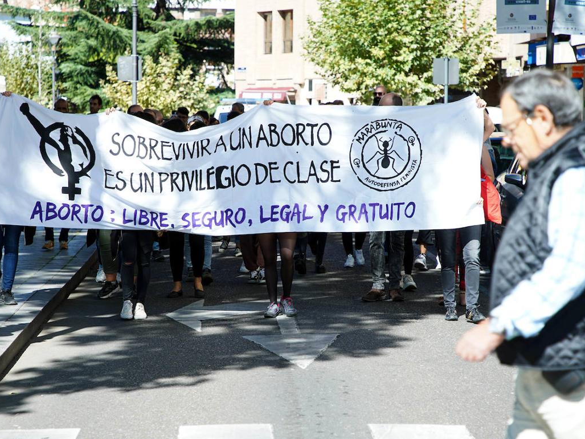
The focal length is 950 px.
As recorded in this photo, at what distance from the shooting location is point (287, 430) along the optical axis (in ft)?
16.8

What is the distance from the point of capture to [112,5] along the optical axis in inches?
1774

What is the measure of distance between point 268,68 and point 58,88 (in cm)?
1083

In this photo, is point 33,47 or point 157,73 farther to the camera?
point 33,47

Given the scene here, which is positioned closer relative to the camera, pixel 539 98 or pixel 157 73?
pixel 539 98

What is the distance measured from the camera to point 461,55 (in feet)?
93.2

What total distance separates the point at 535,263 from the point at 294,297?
6722 millimetres

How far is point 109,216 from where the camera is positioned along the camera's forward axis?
27.4 feet

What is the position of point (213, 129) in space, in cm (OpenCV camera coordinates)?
(-71, -81, 856)

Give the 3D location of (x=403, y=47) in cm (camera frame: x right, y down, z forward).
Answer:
(320, -496, 2725)

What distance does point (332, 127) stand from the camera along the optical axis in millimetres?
8511

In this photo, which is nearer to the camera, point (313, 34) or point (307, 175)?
point (307, 175)

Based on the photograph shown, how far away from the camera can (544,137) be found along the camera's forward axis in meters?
2.90

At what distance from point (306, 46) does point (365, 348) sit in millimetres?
25268

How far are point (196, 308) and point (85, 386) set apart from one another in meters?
2.80

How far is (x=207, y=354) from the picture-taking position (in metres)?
6.99

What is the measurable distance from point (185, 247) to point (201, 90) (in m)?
32.3

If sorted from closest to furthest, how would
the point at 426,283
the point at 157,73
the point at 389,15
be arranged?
the point at 426,283 < the point at 389,15 < the point at 157,73

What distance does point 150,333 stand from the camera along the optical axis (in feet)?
25.5

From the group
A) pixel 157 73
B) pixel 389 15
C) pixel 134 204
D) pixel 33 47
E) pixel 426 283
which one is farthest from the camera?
pixel 33 47

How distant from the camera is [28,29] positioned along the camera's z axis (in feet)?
154

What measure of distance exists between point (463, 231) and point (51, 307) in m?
3.81

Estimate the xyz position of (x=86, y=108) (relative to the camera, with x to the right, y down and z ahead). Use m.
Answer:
(-9.94, -5.38, 45.99)
